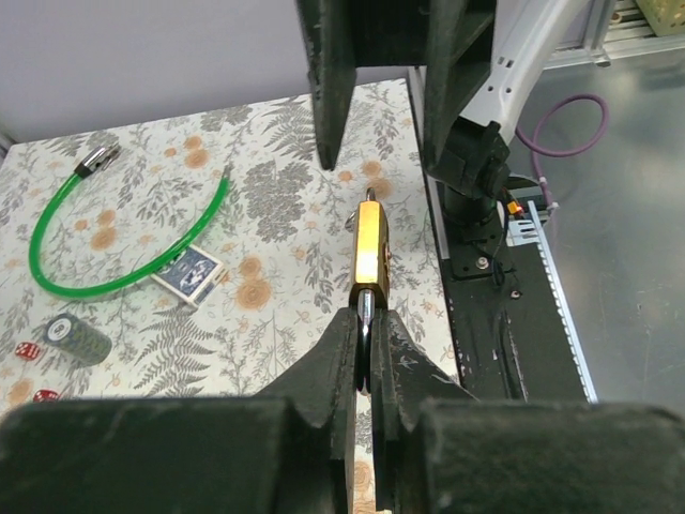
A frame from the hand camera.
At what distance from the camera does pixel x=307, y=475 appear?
4.8 centimeters
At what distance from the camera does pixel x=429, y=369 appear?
9.1 centimeters
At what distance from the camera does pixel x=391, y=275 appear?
56.5 centimeters
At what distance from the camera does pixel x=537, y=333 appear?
48.6 centimeters
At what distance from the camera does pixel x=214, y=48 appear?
74.0 centimeters
